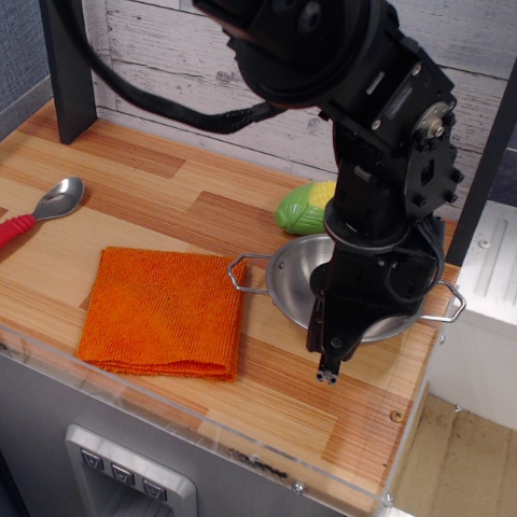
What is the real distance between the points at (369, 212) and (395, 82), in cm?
7.5
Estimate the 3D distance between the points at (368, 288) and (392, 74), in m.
0.127
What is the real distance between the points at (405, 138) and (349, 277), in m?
0.095
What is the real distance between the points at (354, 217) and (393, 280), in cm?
4.1
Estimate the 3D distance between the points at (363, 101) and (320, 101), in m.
0.036
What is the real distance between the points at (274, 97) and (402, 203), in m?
0.100
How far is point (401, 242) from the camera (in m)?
0.299
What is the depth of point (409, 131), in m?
0.245
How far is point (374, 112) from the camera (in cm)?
22.9
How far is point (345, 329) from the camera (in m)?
0.321
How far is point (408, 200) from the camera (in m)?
0.272
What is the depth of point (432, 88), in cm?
23.5
